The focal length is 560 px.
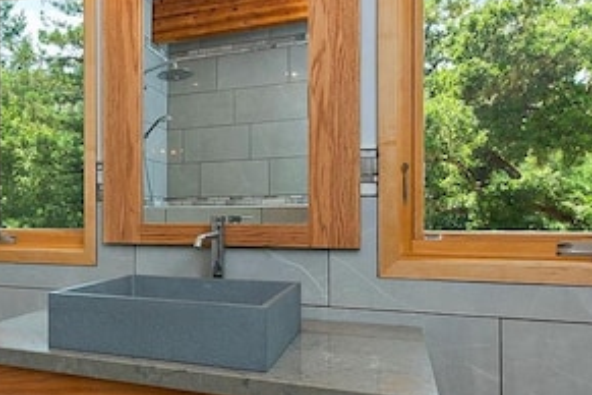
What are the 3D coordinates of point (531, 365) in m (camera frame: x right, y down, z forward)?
(0.52, 0.39, 1.46)

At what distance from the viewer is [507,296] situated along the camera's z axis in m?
1.47

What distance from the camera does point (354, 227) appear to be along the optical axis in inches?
59.8

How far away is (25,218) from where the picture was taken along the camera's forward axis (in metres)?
1.84

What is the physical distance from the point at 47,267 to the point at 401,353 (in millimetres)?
1130

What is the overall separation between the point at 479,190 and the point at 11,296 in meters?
1.46

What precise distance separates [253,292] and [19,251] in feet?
2.79

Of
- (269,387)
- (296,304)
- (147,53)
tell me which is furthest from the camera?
(147,53)

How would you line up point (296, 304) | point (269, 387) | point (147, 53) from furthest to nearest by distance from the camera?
point (147, 53), point (296, 304), point (269, 387)

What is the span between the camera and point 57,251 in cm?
171

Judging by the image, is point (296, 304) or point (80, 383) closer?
point (80, 383)

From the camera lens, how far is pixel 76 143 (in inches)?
70.2

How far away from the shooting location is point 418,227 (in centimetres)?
159

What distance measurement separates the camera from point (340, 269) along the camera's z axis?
5.04 feet

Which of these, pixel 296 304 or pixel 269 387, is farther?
pixel 296 304

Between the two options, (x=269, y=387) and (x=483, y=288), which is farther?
(x=483, y=288)

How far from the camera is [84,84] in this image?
5.67 feet

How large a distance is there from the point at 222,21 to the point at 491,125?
0.77m

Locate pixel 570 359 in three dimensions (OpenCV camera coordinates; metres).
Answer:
(0.60, 0.37, 1.45)

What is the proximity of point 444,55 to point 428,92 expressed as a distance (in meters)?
0.10

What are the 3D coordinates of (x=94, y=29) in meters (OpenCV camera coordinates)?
(-0.64, -0.54, 1.69)

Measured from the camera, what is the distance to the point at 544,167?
5.13ft

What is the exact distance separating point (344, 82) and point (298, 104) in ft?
0.44
